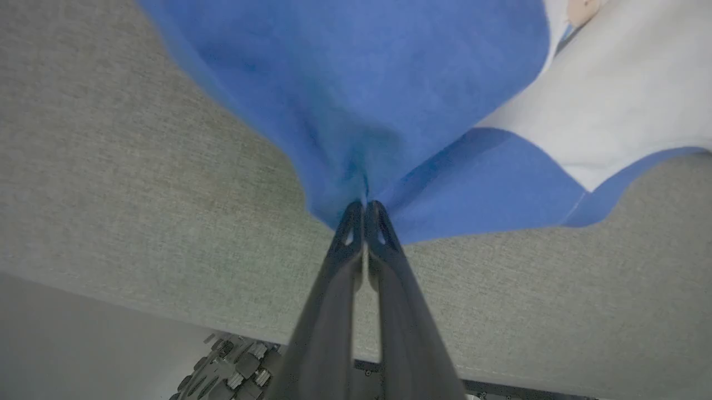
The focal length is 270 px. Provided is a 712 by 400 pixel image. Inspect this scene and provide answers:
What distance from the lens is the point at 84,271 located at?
0.407ft

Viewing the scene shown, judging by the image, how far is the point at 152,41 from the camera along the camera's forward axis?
11.6cm

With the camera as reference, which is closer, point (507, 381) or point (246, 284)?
point (246, 284)

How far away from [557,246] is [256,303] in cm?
16.9

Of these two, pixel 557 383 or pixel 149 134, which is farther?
pixel 557 383

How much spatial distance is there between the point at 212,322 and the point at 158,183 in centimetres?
7.4

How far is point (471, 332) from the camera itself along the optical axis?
0.508ft

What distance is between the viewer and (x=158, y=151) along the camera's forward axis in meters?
0.12

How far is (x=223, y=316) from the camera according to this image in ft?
0.45

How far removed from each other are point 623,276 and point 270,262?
0.21 metres

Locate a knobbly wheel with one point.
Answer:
(233, 361)

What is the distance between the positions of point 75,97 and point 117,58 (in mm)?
26

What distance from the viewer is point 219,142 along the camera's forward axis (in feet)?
0.41

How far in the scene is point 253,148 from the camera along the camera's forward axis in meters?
0.13

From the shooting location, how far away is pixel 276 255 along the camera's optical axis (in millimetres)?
136

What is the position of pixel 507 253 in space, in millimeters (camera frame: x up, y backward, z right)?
(-35, -150, 85)

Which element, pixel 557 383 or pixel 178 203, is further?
pixel 557 383

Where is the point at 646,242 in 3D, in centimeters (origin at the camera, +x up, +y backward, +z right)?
(-3.3, -16.1, 18.2)
